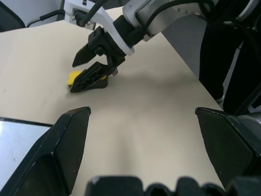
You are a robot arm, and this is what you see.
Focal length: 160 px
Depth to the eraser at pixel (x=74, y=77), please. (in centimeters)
Around 31.5 cm
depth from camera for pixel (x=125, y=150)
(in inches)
Around 9.3 in
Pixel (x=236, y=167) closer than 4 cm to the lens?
No
